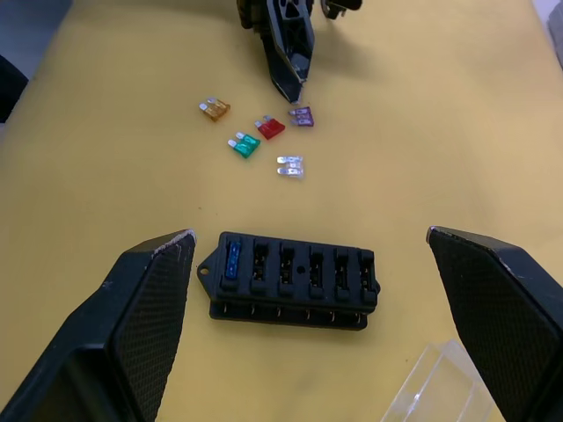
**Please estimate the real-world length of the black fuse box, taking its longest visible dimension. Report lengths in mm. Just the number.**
104

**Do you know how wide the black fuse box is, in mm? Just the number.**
48

